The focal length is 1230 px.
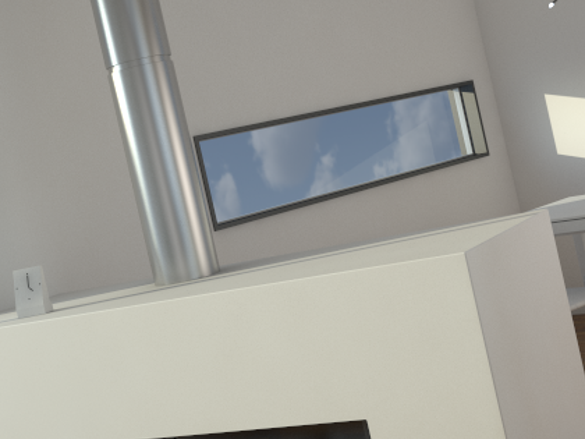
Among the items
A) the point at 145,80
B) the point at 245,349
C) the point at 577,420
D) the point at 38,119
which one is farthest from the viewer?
the point at 38,119

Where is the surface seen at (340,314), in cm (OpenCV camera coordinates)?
(12, 24, 323)

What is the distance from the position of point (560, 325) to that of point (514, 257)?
36cm

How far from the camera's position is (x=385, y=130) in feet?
20.3

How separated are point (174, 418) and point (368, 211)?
2532mm

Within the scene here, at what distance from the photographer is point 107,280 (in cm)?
473

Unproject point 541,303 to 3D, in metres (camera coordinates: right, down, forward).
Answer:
(0.68, 0.23, 3.50)

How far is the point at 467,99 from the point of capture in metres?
6.61

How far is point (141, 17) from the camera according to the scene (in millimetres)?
3885

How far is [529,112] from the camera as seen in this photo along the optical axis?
6.60 metres

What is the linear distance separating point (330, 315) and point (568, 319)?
2.77 feet

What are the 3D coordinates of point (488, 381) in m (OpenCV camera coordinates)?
(0.47, 0.39, 3.08)

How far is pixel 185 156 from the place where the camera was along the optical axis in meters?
3.94

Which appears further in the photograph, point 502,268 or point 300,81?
point 300,81

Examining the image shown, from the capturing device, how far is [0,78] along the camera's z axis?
449 centimetres

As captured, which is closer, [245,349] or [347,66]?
[245,349]

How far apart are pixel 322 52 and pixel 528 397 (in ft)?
9.31

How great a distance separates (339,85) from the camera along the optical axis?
19.1 ft

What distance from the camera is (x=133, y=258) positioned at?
4.84m

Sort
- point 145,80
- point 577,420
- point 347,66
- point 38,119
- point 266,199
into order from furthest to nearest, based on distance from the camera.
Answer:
point 347,66, point 266,199, point 38,119, point 145,80, point 577,420

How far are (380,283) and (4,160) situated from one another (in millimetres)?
1859

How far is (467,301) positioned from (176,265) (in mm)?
1166

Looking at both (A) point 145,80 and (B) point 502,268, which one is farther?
(A) point 145,80
